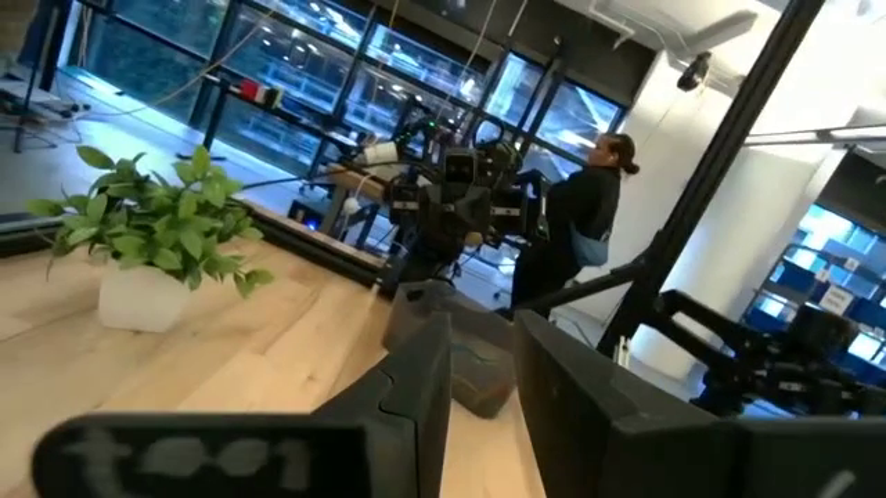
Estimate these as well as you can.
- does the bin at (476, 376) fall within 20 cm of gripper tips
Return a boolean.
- False
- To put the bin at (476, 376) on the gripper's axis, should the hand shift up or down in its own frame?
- Down
